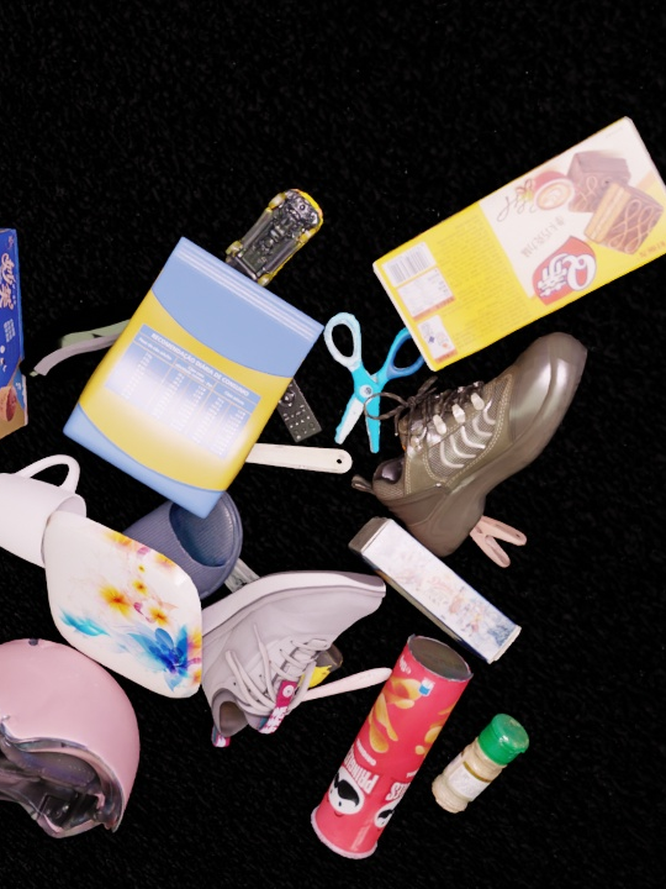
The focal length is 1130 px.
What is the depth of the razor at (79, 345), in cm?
109.7
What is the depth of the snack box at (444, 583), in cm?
101.3
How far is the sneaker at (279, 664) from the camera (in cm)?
105.3
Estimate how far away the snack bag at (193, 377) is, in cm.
103.0
